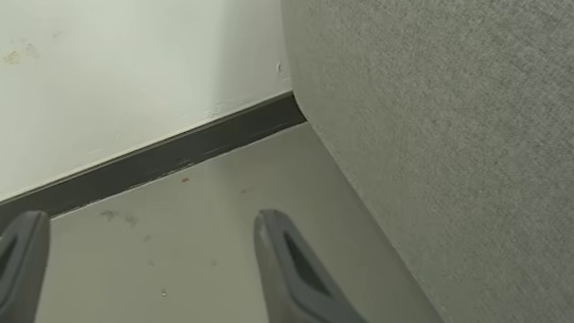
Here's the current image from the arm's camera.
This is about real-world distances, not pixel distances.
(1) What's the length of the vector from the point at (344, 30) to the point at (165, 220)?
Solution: 31.8 centimeters
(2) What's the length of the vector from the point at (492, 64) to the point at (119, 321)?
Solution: 40.4 centimeters
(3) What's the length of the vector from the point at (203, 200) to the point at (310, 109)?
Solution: 18.4 centimeters
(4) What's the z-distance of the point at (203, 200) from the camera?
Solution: 56.9 centimeters
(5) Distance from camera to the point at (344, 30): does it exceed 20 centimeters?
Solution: yes
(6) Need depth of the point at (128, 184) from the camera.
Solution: 58.8 centimeters
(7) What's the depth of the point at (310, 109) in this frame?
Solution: 44.8 centimeters
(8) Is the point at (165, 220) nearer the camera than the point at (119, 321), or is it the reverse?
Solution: the point at (119, 321)
